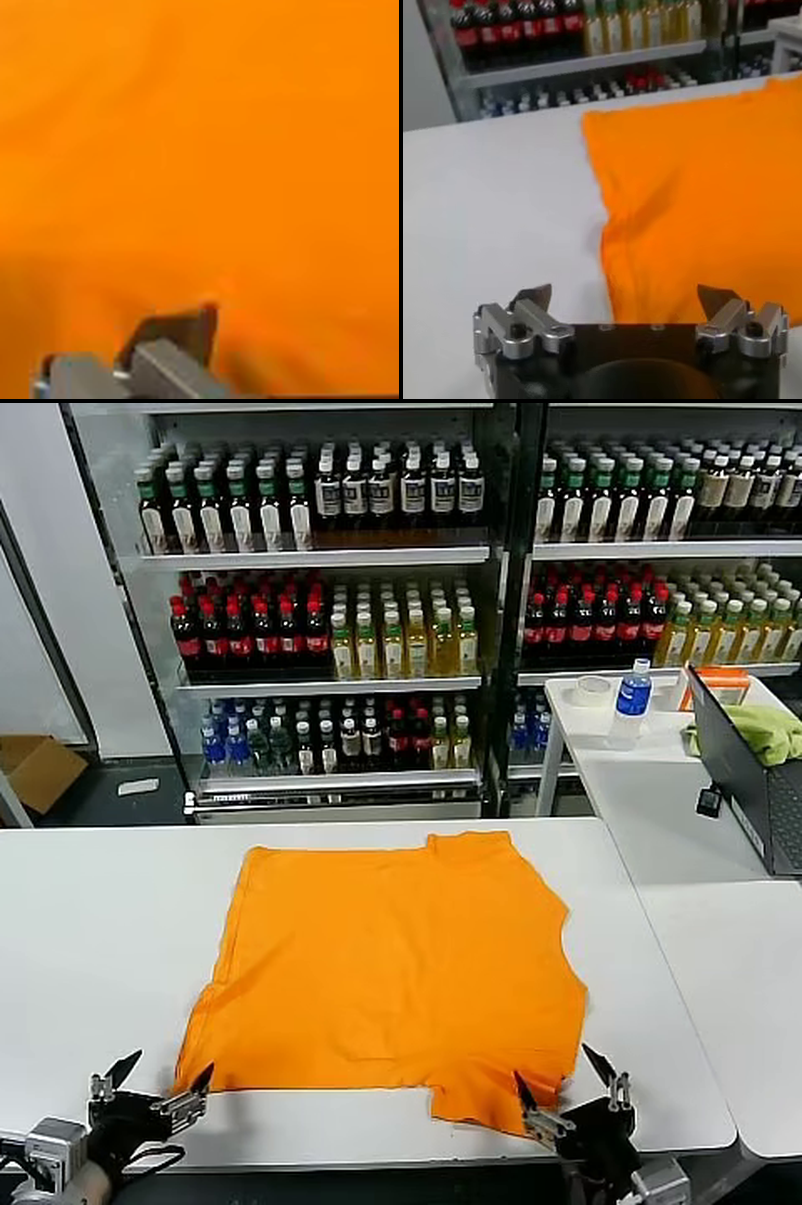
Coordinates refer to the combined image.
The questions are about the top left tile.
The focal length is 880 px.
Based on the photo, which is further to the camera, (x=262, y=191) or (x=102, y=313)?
(x=262, y=191)

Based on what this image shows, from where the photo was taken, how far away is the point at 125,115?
39.8 centimetres

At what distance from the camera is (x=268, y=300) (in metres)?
0.285

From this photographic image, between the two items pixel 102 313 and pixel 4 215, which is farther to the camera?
pixel 4 215

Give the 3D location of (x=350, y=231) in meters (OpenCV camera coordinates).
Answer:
(0.056, 0.012, 0.320)

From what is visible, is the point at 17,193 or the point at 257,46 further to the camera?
the point at 257,46

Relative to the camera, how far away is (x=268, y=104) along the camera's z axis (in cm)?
41.0

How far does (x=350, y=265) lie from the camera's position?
0.991 feet

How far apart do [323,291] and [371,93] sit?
165mm

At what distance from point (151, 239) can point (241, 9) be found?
9.50 inches

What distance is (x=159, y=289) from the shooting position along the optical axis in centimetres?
28.9

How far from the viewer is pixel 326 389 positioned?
248 millimetres

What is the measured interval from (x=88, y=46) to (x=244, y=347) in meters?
0.242

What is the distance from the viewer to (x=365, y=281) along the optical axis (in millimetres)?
294

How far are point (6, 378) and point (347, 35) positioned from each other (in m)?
0.307

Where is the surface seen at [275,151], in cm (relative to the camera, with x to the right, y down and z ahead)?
(3.3, -2.0, 37.2)

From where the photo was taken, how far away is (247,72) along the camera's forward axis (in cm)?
44.2
